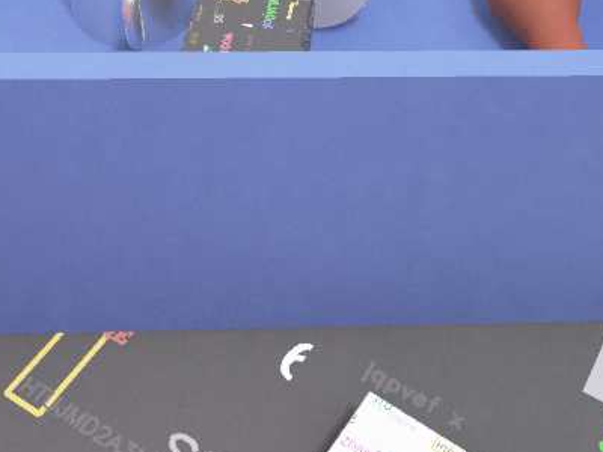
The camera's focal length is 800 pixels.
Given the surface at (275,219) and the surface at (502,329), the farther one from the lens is the surface at (502,329).
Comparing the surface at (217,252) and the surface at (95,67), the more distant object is the surface at (217,252).
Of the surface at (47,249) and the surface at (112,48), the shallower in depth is the surface at (47,249).
